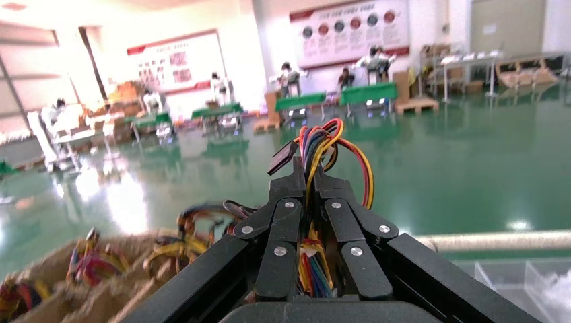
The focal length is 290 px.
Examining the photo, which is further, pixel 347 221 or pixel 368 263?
pixel 347 221

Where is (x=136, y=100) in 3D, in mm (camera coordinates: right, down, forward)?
(-3881, -1627, 7468)

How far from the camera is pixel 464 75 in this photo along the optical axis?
6.770 m

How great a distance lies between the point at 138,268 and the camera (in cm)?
44.6

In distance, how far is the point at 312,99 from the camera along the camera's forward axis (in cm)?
666.9

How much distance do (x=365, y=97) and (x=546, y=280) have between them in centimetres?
641.2

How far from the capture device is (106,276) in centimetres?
43.1

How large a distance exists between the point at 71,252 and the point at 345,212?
58.4 cm

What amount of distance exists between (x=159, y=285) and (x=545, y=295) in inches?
21.65

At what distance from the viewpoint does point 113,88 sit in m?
7.378

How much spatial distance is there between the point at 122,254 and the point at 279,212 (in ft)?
1.593

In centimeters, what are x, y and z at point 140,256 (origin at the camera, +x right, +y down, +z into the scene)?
(-24.6, 15.4, 48.7)

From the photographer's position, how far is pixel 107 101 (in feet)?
24.219

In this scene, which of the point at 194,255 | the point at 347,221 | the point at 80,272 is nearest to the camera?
the point at 347,221

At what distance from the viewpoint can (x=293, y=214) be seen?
11.1 centimetres

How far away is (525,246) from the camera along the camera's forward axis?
0.476 metres

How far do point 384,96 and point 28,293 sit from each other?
21.979 ft

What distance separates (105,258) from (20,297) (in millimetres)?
107

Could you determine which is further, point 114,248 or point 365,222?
point 114,248

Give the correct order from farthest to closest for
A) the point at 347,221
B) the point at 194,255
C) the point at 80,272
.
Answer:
the point at 80,272, the point at 194,255, the point at 347,221

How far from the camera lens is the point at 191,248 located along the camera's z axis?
0.347 metres

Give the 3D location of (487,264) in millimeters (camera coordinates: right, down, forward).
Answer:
(323, 162, 470)

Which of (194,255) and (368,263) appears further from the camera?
(194,255)
